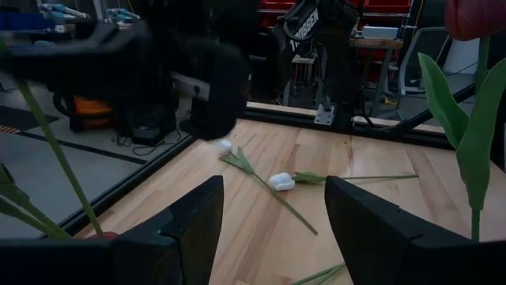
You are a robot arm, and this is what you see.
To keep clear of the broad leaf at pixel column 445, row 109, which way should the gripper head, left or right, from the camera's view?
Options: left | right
left

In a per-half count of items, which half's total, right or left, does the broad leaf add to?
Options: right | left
right

